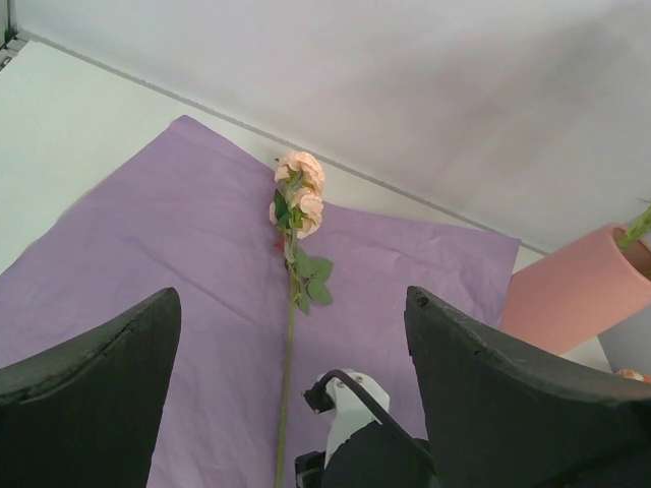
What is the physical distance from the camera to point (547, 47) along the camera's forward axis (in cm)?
66.1

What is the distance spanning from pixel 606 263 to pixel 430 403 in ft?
1.418

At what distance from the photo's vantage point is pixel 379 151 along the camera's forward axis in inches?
31.65

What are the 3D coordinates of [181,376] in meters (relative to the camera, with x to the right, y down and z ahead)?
(-0.148, 0.136, 0.438)

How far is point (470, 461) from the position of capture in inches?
3.79

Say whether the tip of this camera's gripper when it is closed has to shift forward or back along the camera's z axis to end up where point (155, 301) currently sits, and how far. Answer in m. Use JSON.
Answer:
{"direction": "back", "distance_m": 0.024}

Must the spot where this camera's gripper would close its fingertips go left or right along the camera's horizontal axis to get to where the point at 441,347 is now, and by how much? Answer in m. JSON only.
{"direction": "right", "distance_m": 0.041}

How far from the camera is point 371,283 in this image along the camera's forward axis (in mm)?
650

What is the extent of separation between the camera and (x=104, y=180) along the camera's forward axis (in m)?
0.532

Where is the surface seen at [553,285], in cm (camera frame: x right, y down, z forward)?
(25.7, 4.7, 50.9)

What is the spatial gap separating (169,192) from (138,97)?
7.48 inches

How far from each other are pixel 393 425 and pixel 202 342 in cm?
27.9

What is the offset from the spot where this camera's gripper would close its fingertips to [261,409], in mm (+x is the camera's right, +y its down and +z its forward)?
(-57, 159, 314)

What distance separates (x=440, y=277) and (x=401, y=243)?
11.5 centimetres

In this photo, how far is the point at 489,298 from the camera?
575mm

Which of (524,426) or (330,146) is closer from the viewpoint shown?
(524,426)

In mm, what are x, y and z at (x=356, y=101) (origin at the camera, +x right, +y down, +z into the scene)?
(50, -235, 725)

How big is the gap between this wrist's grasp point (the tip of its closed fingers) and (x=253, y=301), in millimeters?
399

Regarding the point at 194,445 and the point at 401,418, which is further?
the point at 401,418

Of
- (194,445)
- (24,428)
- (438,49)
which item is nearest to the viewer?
(24,428)

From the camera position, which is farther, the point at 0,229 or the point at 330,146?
the point at 330,146

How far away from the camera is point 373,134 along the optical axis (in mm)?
776

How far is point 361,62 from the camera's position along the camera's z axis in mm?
674

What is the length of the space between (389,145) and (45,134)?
539mm

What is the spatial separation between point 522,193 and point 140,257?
722 millimetres

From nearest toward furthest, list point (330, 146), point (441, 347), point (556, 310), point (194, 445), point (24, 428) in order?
1. point (24, 428)
2. point (441, 347)
3. point (194, 445)
4. point (556, 310)
5. point (330, 146)

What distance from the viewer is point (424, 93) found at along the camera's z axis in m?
0.715
